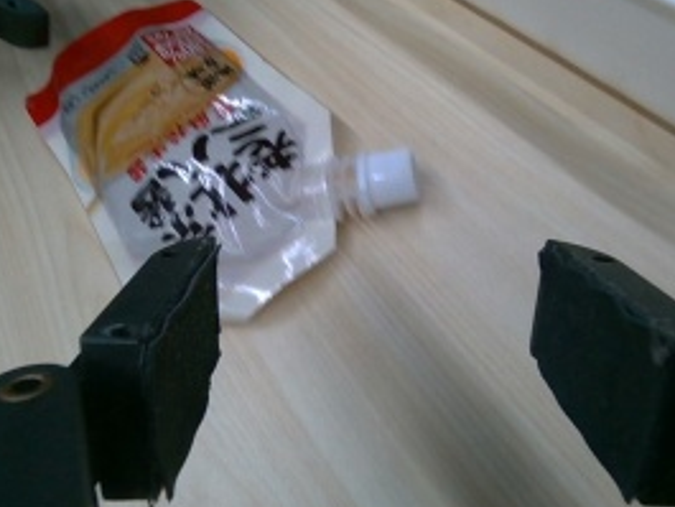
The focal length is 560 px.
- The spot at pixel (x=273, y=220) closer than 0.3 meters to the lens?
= Yes.
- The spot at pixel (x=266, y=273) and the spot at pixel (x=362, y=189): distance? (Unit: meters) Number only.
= 0.040
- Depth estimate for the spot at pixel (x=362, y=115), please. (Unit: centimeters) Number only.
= 20.3
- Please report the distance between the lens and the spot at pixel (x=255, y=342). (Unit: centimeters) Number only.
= 17.4
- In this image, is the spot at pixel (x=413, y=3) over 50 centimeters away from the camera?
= No.
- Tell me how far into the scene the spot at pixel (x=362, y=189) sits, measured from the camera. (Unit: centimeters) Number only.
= 17.3
